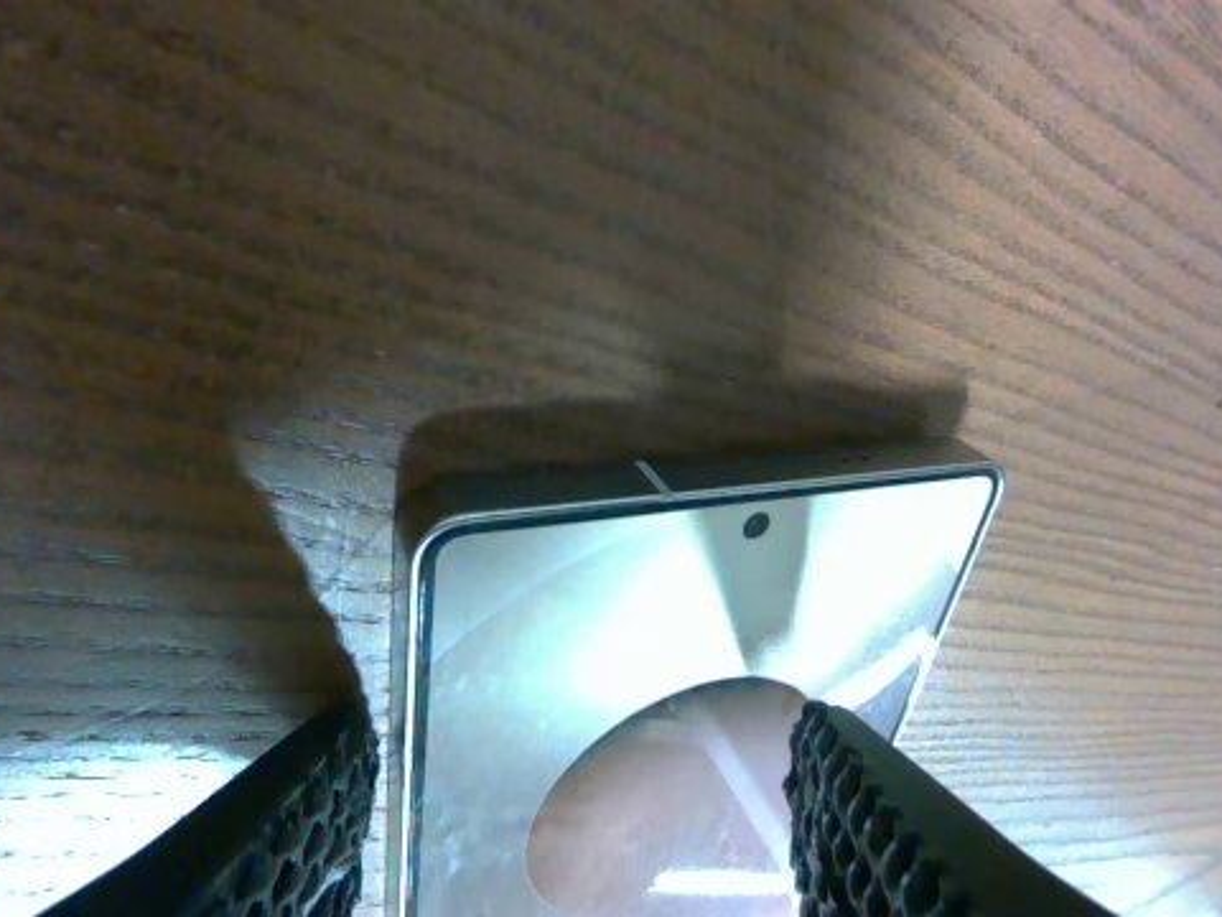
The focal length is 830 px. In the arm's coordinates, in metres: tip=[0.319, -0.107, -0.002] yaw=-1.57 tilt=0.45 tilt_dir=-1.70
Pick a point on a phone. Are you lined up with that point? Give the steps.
Phone: at (647, 599)
Spot straight below the gripper: (570, 741)
Error right in the picture ≈ 0.008 m
Error up in the picture ≈ 0.018 m
Picture right, in the arm's axes = (cos(yaw), sin(yaw)) = (cos(-1.57), sin(-1.57)) = (0.001, -1.000)
Picture up, in the arm's axes = (-sin(yaw), cos(yaw)) = (1.000, 0.001)
Move = error right · picture right + error up · picture up = 0.008 · (0.001, -1.000) + 0.018 · (1.000, 0.001) = (0.018, -0.008) m
Target = tip + move = (0.319, -0.107) + (0.018, -0.008) = (0.337, -0.115) m
Distance to move = √(0.018² + (-0.008)²) = 0.01970 m
Lined up (within 0.02 m)? 0.01970 < 0.02, so yes
